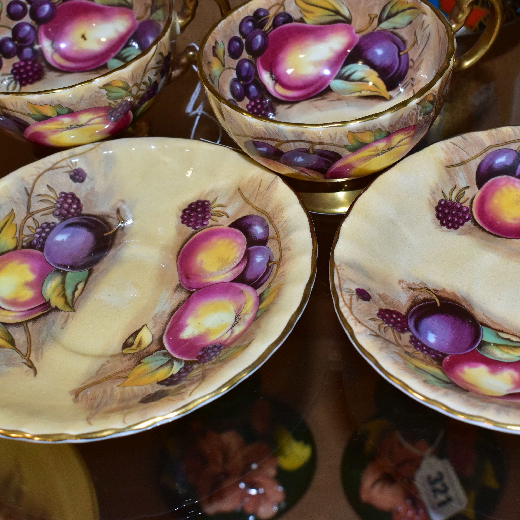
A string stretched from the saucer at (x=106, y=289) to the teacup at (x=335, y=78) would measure 12 centimetres.
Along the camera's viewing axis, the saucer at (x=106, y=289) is 37 centimetres out.
